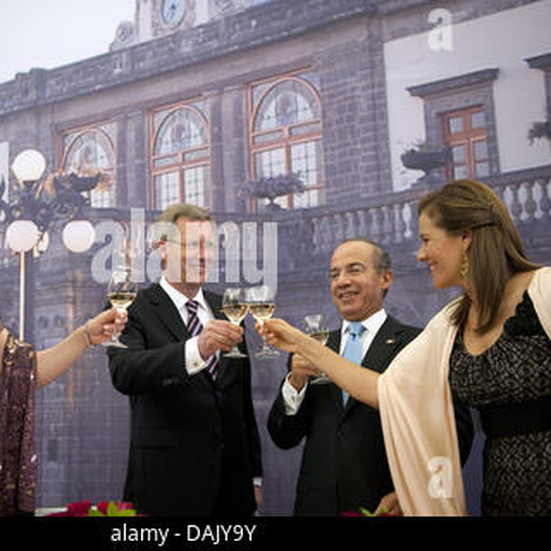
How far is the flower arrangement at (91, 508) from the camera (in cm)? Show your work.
Endpoints: (44, 515), (138, 514)
Actual span ≈ 18.9 cm
Apparent span = √((138 − 44)² + (515 − 514)²) = 94 px
Focal length ≈ 770 px
Distance = focal length × actual span / apparent span = 770 × 18.9 / 94 = 154.8 cm
